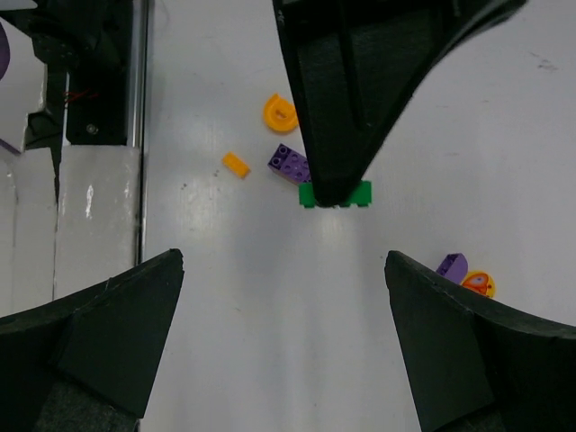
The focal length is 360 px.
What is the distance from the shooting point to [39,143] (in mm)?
436

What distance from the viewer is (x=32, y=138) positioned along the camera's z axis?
438mm

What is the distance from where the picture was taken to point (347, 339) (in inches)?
16.08

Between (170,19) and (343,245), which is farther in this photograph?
(170,19)

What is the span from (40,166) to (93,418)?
1.449 feet

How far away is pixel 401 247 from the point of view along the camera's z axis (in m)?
0.427

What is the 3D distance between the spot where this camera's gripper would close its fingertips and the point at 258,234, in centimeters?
27.7

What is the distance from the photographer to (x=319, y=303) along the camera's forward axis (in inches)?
16.27

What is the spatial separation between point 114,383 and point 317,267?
1.094 feet

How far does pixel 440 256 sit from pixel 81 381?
41.3 cm

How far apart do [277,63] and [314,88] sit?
13.72 inches

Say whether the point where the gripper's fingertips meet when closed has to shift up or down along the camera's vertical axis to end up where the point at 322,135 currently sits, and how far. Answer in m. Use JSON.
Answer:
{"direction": "up", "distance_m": 0.051}

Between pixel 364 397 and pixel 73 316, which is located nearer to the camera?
pixel 73 316

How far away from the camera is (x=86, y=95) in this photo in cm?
43.1

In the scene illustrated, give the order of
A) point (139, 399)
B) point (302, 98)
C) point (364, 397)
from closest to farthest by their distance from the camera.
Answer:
point (139, 399) < point (302, 98) < point (364, 397)

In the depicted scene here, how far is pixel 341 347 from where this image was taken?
1.335ft

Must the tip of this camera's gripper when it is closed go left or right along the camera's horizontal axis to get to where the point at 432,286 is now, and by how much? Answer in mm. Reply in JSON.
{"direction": "right", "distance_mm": 44}

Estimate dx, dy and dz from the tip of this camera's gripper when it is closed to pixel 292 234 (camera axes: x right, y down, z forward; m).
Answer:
(0.002, 0.006, 0.275)

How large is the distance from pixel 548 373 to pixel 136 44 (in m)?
0.522

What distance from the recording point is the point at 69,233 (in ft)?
1.352

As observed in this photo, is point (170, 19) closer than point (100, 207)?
No

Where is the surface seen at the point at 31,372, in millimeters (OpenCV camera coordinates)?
(-50, 30, 66)

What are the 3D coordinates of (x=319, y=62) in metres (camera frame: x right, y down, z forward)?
(0.009, -0.060, 0.140)

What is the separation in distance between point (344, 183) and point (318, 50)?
54mm

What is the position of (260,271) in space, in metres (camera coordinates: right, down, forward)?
(-0.041, 0.067, 0.417)

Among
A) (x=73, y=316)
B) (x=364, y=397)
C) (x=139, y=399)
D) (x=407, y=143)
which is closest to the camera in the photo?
(x=73, y=316)

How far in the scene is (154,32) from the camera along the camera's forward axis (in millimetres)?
457
